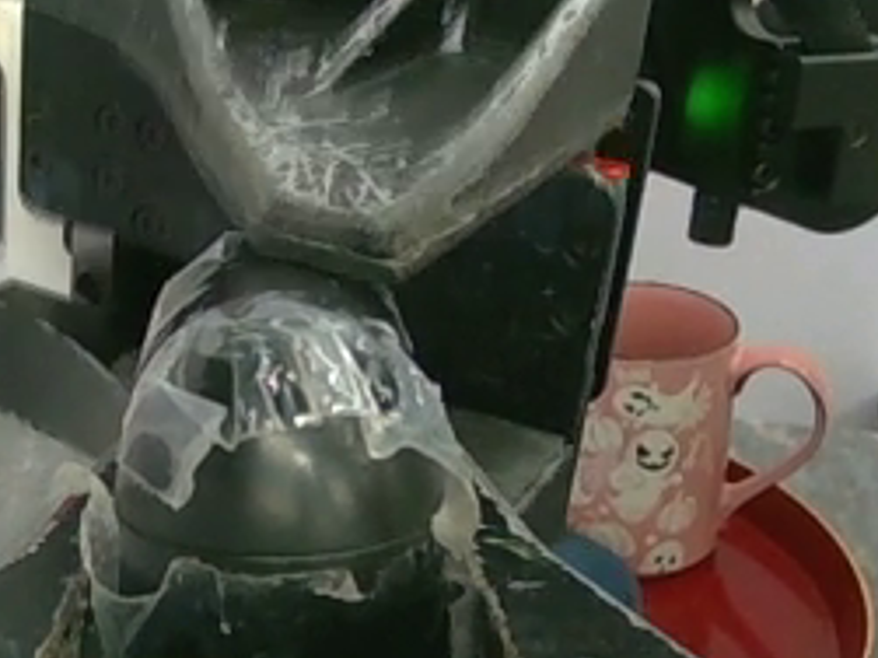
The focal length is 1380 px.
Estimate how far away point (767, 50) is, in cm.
27.3
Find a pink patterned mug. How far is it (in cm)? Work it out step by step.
Location: (655, 498)
Opposite edges: (659, 572), (737, 325)
Apparent size = sqrt((737 - 659)**2 + (572 - 325)**2) = 259 px
Real size ~ 12.0 cm
Distance from the camera = focal length * real size / apparent size = 1380 * 12.0 / 259 = 63.9 cm
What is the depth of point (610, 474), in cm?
61.6
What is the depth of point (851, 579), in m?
0.598
